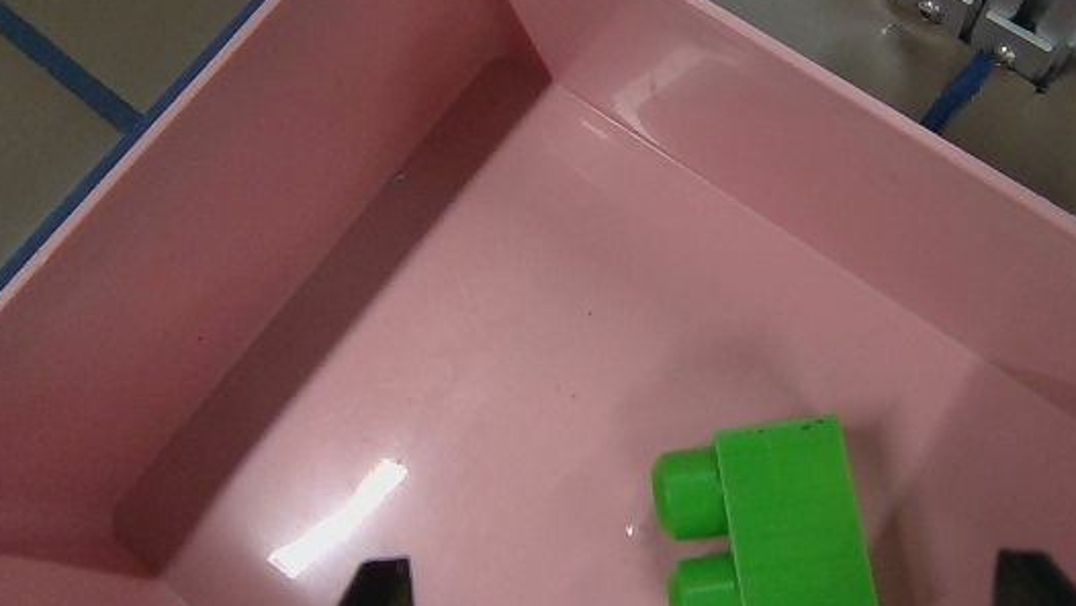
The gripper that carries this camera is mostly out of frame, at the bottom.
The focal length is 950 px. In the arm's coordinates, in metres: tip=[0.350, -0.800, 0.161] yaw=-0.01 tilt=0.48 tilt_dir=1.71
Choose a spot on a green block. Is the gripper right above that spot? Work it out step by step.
Green block: pixel (790, 590)
Going straight down, the gripper lands at: (708, 593)
Gap right in the image ≈ 0.023 m
Gap up in the image ≈ 0.000 m
Image right, in the arm's axes = (cos(yaw), sin(yaw)) = (cos(-0.01), sin(-0.01)) = (1.000, -0.010)
Image up, in the arm's axes = (-sin(yaw), cos(yaw)) = (0.010, 1.000)
Move = gap right · image right + gap up · image up = 0.023 · (1.000, -0.010) + 0.000 · (0.010, 1.000) = (0.023, 0.000) m
Goal = tip + move = (0.350, -0.800) + (0.023, 0.000) = (0.373, -0.800) m
Distance to move = √(0.023² + 0.000²) = 0.023 m
Lined up (within 0.02 m)? 0.023 ≥ 0.02, so no
